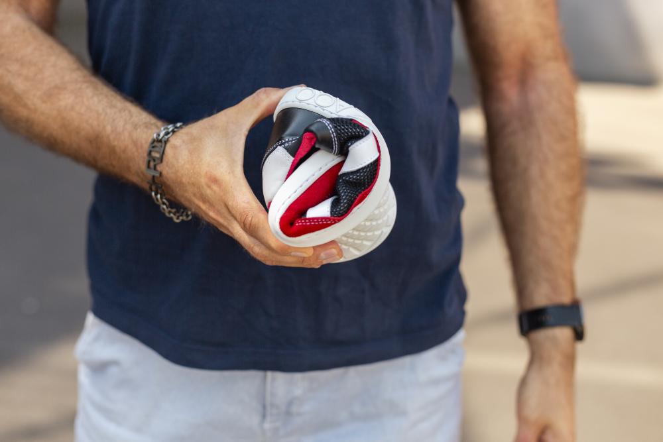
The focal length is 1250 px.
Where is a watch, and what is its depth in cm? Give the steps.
Pixel: (553, 319)
Edges: (518, 319), (582, 318)
Span in pixels = √((582 - 518)² + (319 - 318)²) = 64 px
Actual span ≈ 6.5 cm
Distance = focal length × actual span / span in pixels = 1250 × 6.5 / 64 = 127.0 cm
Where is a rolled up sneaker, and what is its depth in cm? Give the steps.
Pixel: (327, 175)
Edges: (299, 87), (355, 258)
Span in pixels = √((355 - 299)² + (258 - 87)²) = 180 px
Actual span ≈ 12.8 cm
Distance = focal length × actual span / span in pixels = 1250 × 12.8 / 180 = 88.9 cm
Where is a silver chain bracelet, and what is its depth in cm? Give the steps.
Pixel: (156, 173)
Edges: (161, 128), (168, 217)
Span in pixels = √((168 - 161)² + (217 - 128)²) = 89 px
Actual span ≈ 7.0 cm
Distance = focal length × actual span / span in pixels = 1250 × 7.0 / 89 = 98.3 cm
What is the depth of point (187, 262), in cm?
109.4
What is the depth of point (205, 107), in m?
1.06
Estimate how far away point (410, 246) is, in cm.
113.2
